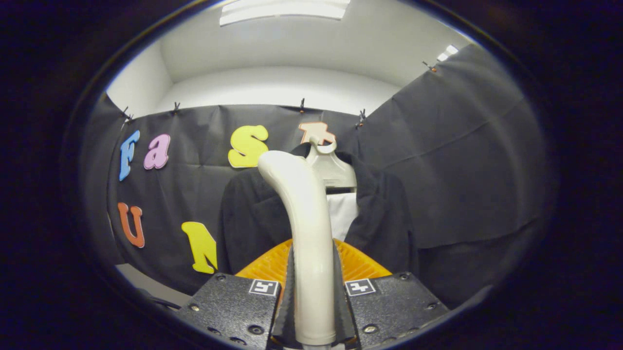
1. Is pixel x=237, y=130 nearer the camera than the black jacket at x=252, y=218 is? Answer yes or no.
no
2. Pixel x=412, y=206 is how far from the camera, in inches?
It's 18.1 inches away.
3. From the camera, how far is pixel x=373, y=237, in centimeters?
22.5 centimeters or so.
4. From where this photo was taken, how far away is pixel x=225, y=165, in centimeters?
Maybe 56.7 centimeters.
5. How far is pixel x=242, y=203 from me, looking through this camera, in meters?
Roughly 0.247 meters.
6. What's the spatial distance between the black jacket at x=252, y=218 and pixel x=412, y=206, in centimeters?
49.6 centimeters
